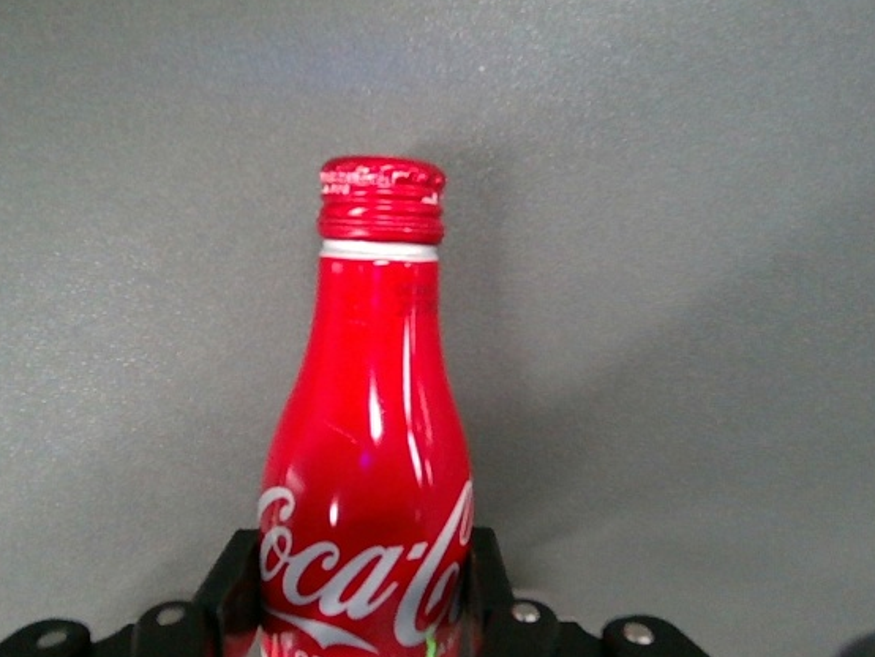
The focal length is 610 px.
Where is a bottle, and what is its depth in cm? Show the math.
Location: (364, 510)
Edge pixels: (274, 442), (465, 442)
Apparent size = 465 - 274 = 191 px
Real size: about 4.2 cm
Depth = focal length * real size / apparent size = 610 * 4.2 / 191 = 13.4 cm
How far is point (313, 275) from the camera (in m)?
0.16
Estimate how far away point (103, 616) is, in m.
0.18
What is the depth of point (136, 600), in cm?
18.3
